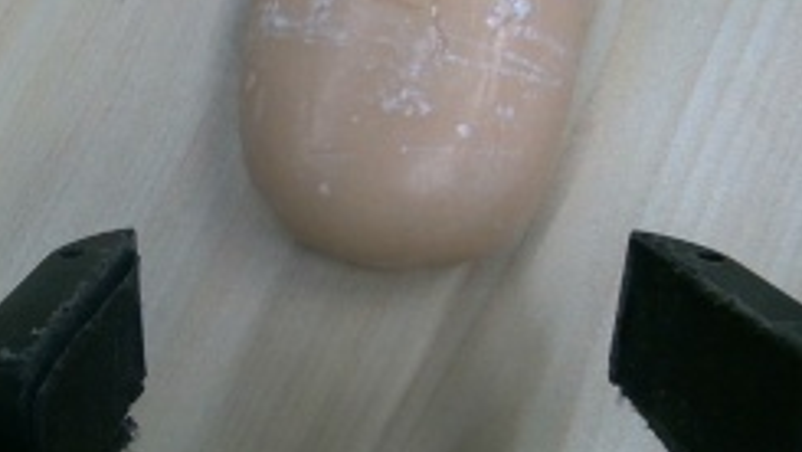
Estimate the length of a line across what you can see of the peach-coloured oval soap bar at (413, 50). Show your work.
Real size ≈ 5.4 cm
Edge pixels: (250, 40), (573, 60)
Size in the image = √((573 - 250)² + (60 - 40)²) = 324 px
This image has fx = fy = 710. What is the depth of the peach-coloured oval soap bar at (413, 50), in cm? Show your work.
Depth = focal length · real size / size in the image = 710 · 5.4 / 324 = 11.8 cm
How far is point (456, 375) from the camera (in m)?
0.132
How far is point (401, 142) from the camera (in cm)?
11.2
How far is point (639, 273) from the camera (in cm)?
9.2
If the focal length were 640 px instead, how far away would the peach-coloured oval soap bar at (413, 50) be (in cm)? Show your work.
Depth = focal length · real size / size in the image = 640 · 5.4 / 324 = 10.7 cm
